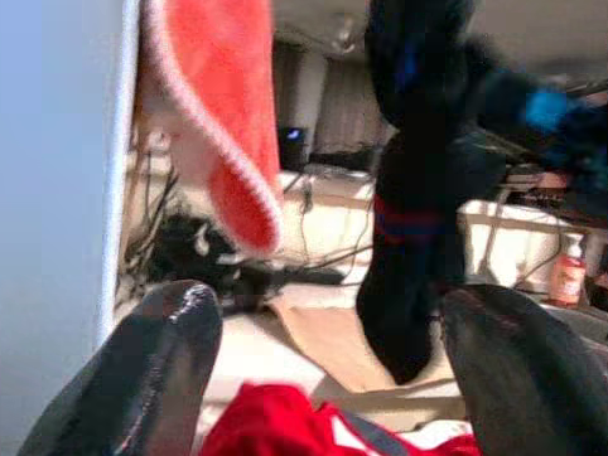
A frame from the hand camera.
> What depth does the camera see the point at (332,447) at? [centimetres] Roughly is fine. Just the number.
34
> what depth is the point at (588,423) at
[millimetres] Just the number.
60
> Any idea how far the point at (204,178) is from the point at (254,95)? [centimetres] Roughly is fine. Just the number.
9
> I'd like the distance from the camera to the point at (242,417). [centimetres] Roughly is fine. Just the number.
34
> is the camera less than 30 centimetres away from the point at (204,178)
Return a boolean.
false
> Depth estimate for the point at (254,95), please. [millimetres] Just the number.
384
